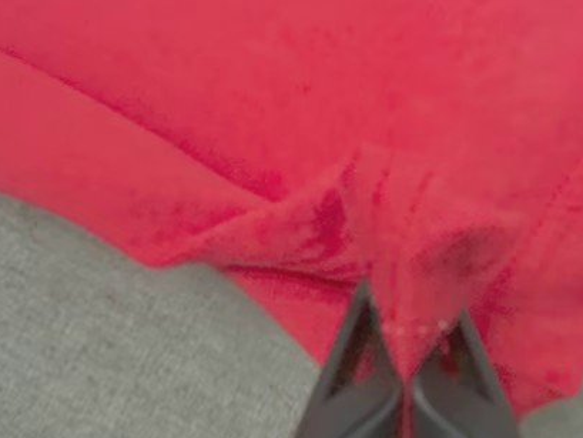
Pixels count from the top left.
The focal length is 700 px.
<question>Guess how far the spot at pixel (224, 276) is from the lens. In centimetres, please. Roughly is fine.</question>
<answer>15 centimetres</answer>
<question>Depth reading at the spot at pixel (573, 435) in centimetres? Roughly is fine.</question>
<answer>13 centimetres</answer>
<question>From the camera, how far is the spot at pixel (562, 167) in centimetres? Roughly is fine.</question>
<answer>15 centimetres</answer>
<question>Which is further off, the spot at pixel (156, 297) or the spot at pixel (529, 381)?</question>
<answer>the spot at pixel (156, 297)</answer>
